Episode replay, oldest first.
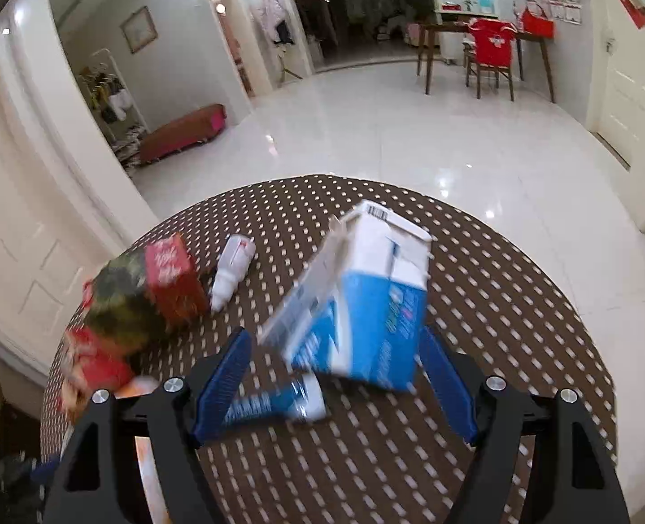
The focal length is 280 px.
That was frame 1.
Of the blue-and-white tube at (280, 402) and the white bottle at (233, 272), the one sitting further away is the white bottle.
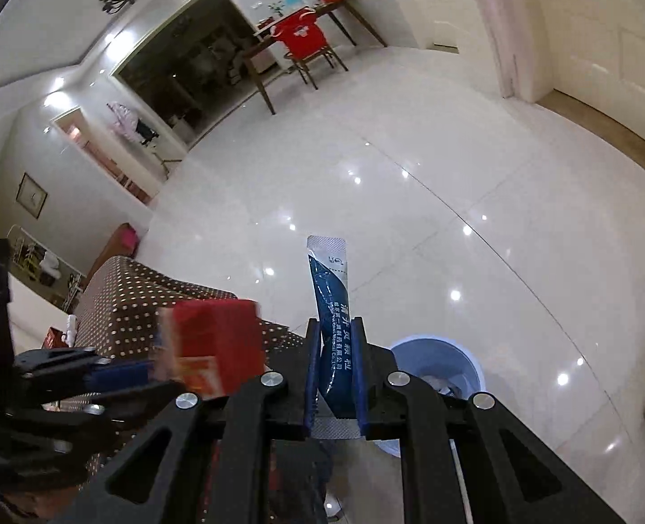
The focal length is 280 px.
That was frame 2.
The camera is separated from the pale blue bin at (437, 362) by 57 cm.
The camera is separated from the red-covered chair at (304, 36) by 192 cm.
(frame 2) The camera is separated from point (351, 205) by 121 cm.
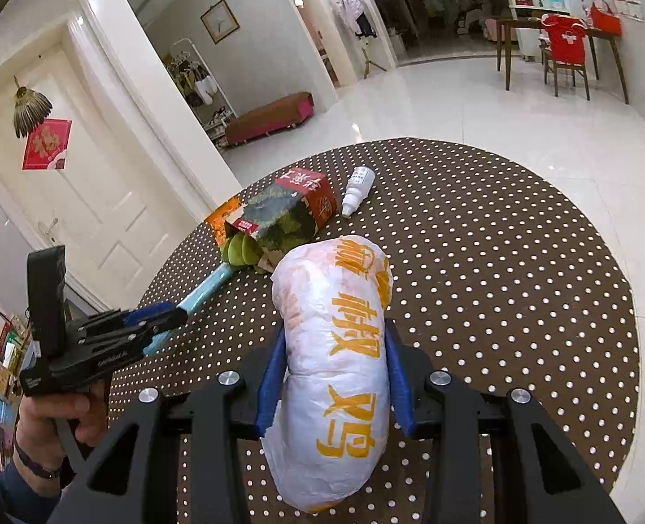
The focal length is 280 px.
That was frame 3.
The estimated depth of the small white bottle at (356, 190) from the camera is 28 cm.
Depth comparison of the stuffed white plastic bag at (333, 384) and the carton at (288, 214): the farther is the carton.
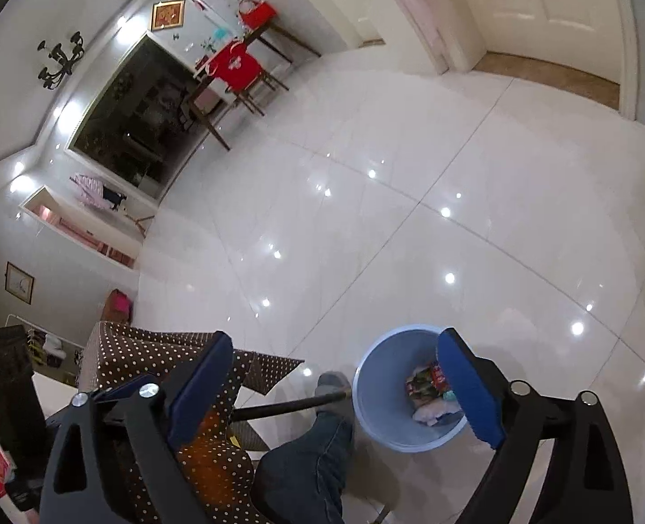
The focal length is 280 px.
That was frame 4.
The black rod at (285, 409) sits 54 cm from the camera.
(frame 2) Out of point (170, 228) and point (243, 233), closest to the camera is point (243, 233).
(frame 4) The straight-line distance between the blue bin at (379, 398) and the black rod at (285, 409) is 21 cm.
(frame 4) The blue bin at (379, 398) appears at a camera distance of 56 cm.
